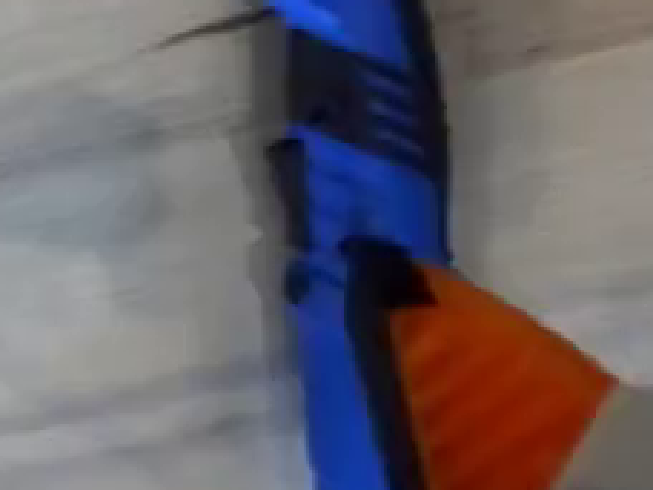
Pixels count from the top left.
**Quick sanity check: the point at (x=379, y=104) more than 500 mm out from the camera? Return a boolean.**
false

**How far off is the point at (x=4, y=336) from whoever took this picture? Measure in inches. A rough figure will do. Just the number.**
14

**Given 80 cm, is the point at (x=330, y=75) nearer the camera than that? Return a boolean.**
true

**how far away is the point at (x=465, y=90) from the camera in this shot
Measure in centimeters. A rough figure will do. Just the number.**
38

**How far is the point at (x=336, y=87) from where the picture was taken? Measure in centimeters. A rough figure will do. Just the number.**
33

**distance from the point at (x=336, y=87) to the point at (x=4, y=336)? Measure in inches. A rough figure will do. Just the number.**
6

